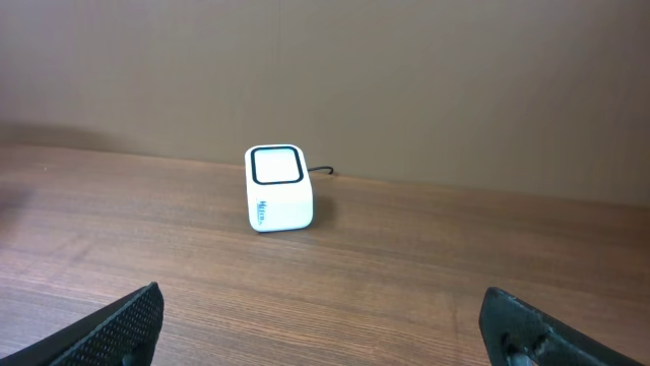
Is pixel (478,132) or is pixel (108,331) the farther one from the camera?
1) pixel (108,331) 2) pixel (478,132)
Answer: 2)
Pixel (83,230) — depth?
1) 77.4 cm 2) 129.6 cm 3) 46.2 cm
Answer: 3)
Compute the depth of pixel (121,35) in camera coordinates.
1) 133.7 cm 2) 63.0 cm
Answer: 2)
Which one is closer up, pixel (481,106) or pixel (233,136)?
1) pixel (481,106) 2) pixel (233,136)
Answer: 1)
